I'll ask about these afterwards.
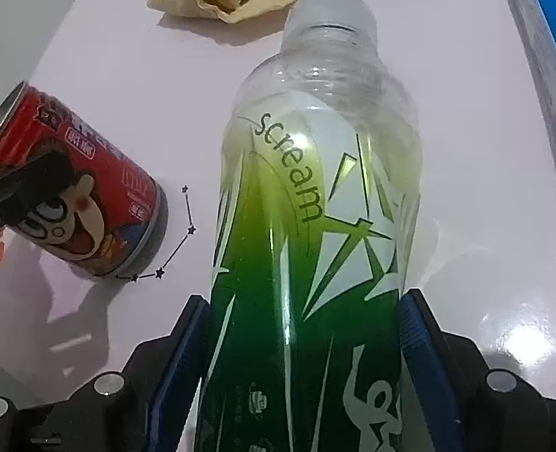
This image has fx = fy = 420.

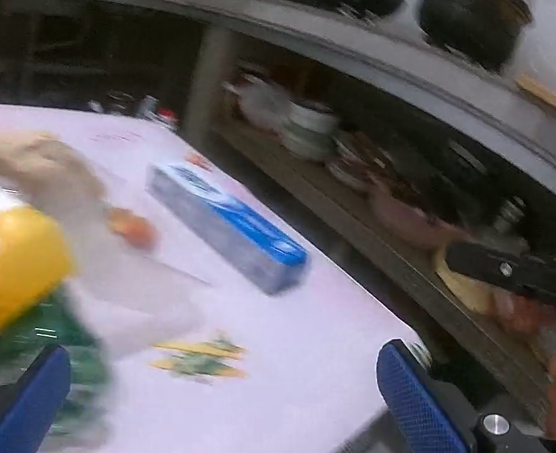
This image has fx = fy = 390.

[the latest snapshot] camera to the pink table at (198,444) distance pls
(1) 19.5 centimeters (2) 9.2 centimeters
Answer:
1
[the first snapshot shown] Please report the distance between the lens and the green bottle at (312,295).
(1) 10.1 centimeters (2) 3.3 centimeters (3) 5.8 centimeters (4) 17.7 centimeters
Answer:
1
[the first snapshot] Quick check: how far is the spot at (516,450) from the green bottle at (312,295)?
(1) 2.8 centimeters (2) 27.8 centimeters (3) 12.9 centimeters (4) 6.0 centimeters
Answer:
4
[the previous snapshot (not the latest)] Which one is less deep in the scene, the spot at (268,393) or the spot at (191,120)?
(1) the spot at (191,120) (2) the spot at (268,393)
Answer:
2
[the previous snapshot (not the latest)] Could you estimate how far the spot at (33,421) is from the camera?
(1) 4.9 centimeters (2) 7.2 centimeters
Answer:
2
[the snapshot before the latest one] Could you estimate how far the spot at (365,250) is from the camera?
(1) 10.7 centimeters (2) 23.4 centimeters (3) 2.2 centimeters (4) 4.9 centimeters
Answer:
1
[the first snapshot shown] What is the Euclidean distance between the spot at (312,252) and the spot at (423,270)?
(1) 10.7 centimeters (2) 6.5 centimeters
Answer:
2
